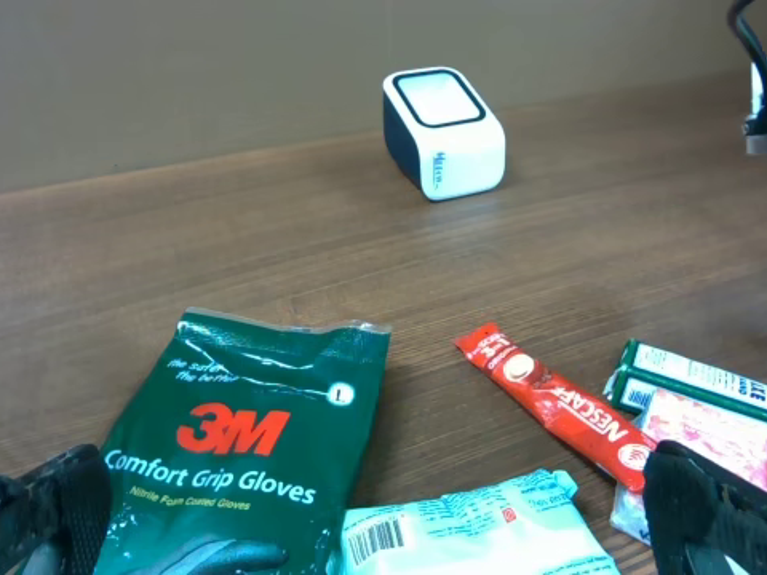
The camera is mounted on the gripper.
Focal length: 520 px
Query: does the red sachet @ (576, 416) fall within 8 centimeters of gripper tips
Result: no
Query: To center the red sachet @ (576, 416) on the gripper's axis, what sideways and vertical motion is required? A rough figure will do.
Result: right 10 centimeters, then down 10 centimeters
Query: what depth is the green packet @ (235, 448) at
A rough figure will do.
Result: 26 centimeters
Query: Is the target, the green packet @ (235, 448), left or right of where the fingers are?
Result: left
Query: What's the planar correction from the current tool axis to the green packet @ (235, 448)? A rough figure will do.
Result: left 7 centimeters, then down 11 centimeters
